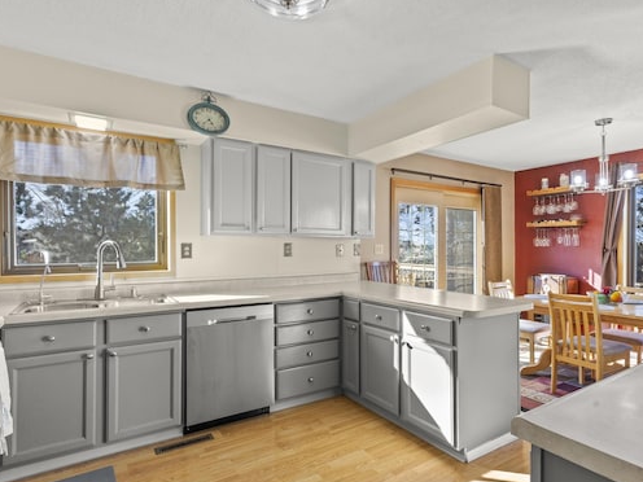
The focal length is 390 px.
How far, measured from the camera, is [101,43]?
238 cm

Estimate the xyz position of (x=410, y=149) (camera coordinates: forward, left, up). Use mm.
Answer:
(3430, -789, 803)

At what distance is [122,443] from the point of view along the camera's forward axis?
7.89 ft

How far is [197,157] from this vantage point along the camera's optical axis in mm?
3225

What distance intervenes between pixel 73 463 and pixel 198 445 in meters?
0.67

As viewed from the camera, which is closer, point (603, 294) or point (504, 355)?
point (504, 355)

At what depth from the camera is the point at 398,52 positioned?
2.38m

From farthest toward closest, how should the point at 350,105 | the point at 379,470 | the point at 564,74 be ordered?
the point at 350,105
the point at 564,74
the point at 379,470

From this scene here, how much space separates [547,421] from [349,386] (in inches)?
98.4

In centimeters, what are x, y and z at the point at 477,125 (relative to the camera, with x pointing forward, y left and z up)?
(271, -110, 81)

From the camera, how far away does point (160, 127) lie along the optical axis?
2.85m

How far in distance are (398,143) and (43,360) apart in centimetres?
278

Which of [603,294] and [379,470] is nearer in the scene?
[379,470]

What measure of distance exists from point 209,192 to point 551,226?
4.55 m

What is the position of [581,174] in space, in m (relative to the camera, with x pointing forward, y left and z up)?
(3.68, -2.53, 0.65)

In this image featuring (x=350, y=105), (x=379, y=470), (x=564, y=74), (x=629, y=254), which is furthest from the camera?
(x=629, y=254)

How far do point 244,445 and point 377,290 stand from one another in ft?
4.69

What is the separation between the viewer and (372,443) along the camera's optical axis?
7.91ft

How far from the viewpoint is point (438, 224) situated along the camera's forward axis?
4.93 m

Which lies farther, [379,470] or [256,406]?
[256,406]

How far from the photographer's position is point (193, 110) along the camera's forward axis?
116 inches

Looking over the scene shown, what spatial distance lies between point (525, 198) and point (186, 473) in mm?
5471

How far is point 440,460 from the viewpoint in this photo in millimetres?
2213
